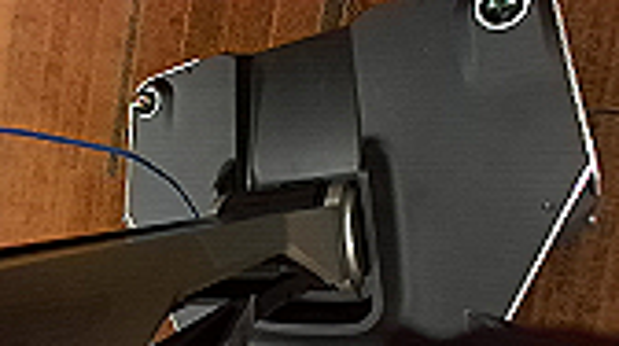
I need to know: is the surface at column 248, row 60 nearer the camera than the surface at column 355, row 68 is? Write 1 for yes and 0 for no.
0

Camera distance of the surface at column 425, row 108 (cm)? No need to be exact. Answer in a sentence.
The surface at column 425, row 108 lies at roughly 39 centimeters from the camera.

Find the depth of the surface at column 583, row 204. Measure in cm. No need to be exact. Answer in a sentence.
The depth at the surface at column 583, row 204 is 33 centimeters.

distance camera the surface at column 499, row 189
Measure in cm. No need to be exact. Answer in a sentence.
The surface at column 499, row 189 has a depth from the camera of 35 centimeters.

Which one's nearer, the surface at column 222, row 115 or the surface at column 311, row 252? Answer in a sentence.
Of the surface at column 311, row 252 and the surface at column 222, row 115, the one nearer the lens is the surface at column 311, row 252.

In the actual world, the surface at column 499, row 189 is how far from the surface at column 222, row 115 (cm)? No need to be exact. Answer in a sentence.
A straight line from the surface at column 499, row 189 to the surface at column 222, row 115 would be 38 centimeters long.

Give the 3D distance separating the surface at column 583, row 204 and the surface at column 355, row 68. Measure in cm. No need to be exact. Answer in a sentence.
The actual distance between the surface at column 583, row 204 and the surface at column 355, row 68 is close to 29 centimeters.

